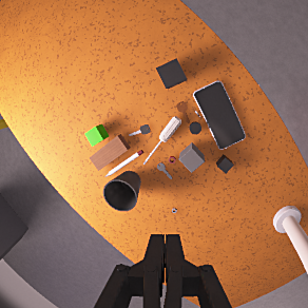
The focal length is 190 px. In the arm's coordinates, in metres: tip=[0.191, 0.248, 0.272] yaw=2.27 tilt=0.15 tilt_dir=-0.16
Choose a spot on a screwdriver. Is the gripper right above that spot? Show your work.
Screwdriver: at (167, 132)
Spot straight below the gripper: (184, 136)
Error right in the picture ~ -0.039 m
Error up in the picture ~ 0.013 m
Picture right, in the arm's axes = (cos(yaw), sin(yaw)) = (cos(2.27), sin(2.27)) = (-0.644, 0.765)
Picture up, in the arm's axes = (-sin(yaw), cos(yaw)) = (-0.765, -0.644)
Move = error right * picture right + error up * picture up = -0.039 * (-0.644, 0.765) + 0.013 * (-0.765, -0.644) = (0.015, -0.038) m
New position = tip + move = (0.191, 0.248) + (0.015, -0.038) = (0.206, 0.210) m
Length of the move = sqrt(0.015**2 + (-0.038)**2) = 0.041 m
Lined up (within 0.02 m)? 0.041 >= 0.02, so no
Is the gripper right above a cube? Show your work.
Cube: at (225, 164)
Spot straight below the gripper: (184, 136)
Error right in the picture ~ 0.095 m
Error up in the picture ~ -0.056 m
Picture right, in the arm's axes = (cos(yaw), sin(yaw)) = (cos(2.27), sin(2.27)) = (-0.644, 0.765)
Picture up, in the arm's axes = (-sin(yaw), cos(yaw)) = (-0.765, -0.644)
Move = error right * picture right + error up * picture up = 0.095 * (-0.644, 0.765) + (-0.056) * (-0.765, -0.644) = (-0.018, 0.109) m
New position = tip + move = (0.191, 0.248) + (-0.018, 0.109) = (0.173, 0.357) m
Length of the move = sqrt((-0.018)**2 + 0.109**2) = 0.110 m
Lined up (within 0.02 m)? 0.110 >= 0.02, so no
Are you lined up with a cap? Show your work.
Cap: at (195, 128)
Spot straight below the gripper: (184, 136)
Error right in the picture ~ 0.024 m
Error up in the picture ~ 0.023 m
Picture right, in the arm's axes = (cos(yaw), sin(yaw)) = (cos(2.27), sin(2.27)) = (-0.644, 0.765)
Picture up, in the arm's axes = (-sin(yaw), cos(yaw)) = (-0.765, -0.644)
Move = error right * picture right + error up * picture up = 0.024 * (-0.644, 0.765) + 0.023 * (-0.765, -0.644) = (-0.033, 0.004) m
New position = tip + move = (0.191, 0.248) + (-0.033, 0.004) = (0.158, 0.252) m
Length of the move = sqrt((-0.033)**2 + 0.004**2) = 0.033 m
Lined up (within 0.02 m)? 0.033 >= 0.02, so no
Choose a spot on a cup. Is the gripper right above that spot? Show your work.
Cup: at (123, 192)
Spot straight below the gripper: (184, 136)
Error right in the picture ~ -0.158 m
Error up in the picture ~ -0.146 m
Picture right, in the arm's axes = (cos(yaw), sin(yaw)) = (cos(2.27), sin(2.27)) = (-0.644, 0.765)
Picture up, in the arm's axes = (-sin(yaw), cos(yaw)) = (-0.765, -0.644)
Move = error right * picture right + error up * picture up = -0.158 * (-0.644, 0.765) + (-0.146) * (-0.765, -0.644) = (0.213, -0.027) m
New position = tip + move = (0.191, 0.248) + (0.213, -0.027) = (0.404, 0.221) m
Length of the move = sqrt(0.213**2 + (-0.027)**2) = 0.215 m
Lined up (within 0.02 m)? 0.215 >= 0.02, so no
